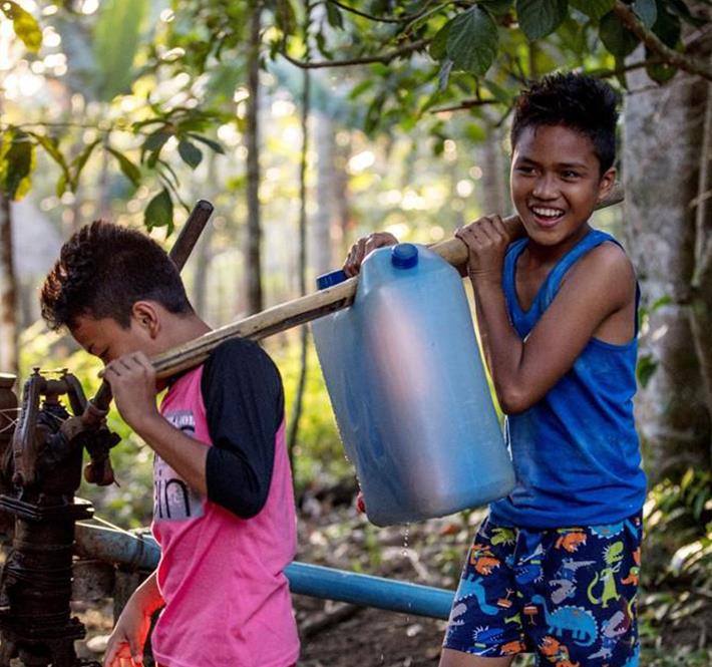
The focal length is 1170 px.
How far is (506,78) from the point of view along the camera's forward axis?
495cm

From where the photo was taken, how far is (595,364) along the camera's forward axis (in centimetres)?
220

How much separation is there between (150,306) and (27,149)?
1382 mm

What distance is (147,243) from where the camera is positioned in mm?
1995

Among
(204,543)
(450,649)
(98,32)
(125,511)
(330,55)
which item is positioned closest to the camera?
(204,543)

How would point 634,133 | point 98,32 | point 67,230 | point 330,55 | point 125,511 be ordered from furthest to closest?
point 67,230
point 98,32
point 125,511
point 634,133
point 330,55

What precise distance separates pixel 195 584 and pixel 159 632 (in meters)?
0.13

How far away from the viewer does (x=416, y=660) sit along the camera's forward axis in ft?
12.6

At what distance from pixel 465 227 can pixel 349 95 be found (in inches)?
115

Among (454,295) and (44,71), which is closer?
(454,295)

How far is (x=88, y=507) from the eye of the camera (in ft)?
7.25

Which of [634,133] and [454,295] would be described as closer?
[454,295]

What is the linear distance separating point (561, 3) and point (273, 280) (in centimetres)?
3985

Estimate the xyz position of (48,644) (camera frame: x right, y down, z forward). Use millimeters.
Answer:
(-565, 572, 2154)

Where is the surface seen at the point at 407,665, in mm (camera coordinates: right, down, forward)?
(167, 1073, 3787)

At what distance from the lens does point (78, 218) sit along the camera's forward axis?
14.3 m

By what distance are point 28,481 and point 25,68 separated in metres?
5.76

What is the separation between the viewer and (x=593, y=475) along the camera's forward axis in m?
2.18

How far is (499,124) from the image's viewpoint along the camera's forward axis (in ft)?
12.2

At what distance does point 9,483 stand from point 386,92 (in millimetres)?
2911

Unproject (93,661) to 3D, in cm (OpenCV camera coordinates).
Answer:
(-51, 64, 229)

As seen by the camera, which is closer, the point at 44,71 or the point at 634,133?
the point at 634,133

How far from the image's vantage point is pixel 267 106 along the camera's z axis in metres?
13.9
